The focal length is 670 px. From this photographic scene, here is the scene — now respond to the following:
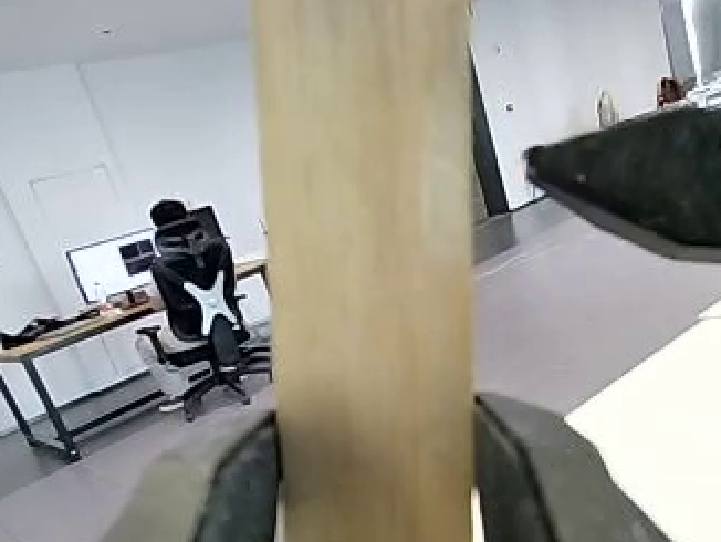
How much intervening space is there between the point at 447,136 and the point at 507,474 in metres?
0.045

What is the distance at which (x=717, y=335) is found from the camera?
28.66 inches

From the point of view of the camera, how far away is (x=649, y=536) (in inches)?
2.49

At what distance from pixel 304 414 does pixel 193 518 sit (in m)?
0.030

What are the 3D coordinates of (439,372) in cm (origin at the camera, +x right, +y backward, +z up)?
(1.1, -9.2, -1.4)

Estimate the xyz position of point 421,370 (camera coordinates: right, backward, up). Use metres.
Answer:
(0.008, -0.092, -0.014)

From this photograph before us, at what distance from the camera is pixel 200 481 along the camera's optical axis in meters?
0.069

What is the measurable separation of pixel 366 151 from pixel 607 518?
55 mm

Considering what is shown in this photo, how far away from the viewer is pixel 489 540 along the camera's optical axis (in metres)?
0.081

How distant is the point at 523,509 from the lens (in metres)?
0.068

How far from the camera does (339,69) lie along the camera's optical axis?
93 mm

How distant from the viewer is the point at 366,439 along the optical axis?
89mm

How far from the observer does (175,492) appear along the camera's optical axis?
0.220ft

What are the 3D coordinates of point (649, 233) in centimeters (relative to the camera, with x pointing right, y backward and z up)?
(5.9, -14.4, 0.7)

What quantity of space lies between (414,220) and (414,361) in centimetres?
1.9

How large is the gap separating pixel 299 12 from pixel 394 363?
0.047m

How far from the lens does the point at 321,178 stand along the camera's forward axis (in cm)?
9.3
